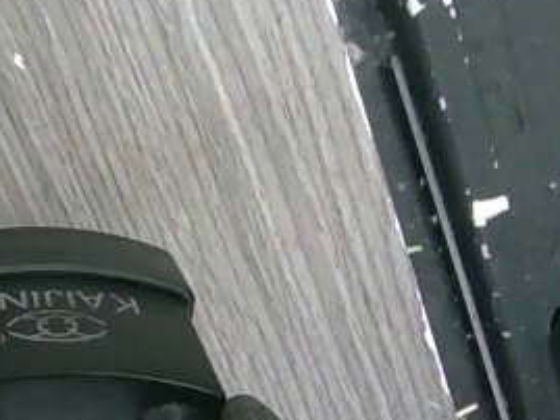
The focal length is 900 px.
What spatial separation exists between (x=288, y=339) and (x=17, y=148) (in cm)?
8.3

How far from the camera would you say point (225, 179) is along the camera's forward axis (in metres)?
0.215

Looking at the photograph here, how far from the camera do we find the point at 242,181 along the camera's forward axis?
216mm

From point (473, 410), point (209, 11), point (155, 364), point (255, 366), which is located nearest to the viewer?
point (155, 364)

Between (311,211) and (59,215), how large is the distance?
60mm

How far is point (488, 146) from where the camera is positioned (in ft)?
0.750

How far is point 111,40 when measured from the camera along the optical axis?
20.0 cm

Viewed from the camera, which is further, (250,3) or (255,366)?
(255,366)

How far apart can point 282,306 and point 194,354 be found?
0.273 feet

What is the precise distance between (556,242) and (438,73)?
0.053 metres

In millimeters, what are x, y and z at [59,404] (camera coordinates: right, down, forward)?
(-33, 29, 131)

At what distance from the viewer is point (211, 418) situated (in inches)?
5.44

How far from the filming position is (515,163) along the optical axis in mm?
231

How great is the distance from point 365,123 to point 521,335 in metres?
0.071

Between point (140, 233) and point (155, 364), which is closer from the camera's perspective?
point (155, 364)

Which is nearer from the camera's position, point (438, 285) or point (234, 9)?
point (234, 9)

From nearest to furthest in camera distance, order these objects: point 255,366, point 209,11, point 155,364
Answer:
1. point 155,364
2. point 209,11
3. point 255,366

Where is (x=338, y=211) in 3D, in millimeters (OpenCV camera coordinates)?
(13, 1, 225)

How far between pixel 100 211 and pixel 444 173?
0.269 feet

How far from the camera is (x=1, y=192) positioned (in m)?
0.201

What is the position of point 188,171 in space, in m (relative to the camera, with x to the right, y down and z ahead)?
(-0.022, -0.009, 0.212)

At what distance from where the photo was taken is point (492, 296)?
240mm

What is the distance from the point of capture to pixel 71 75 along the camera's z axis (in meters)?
0.199
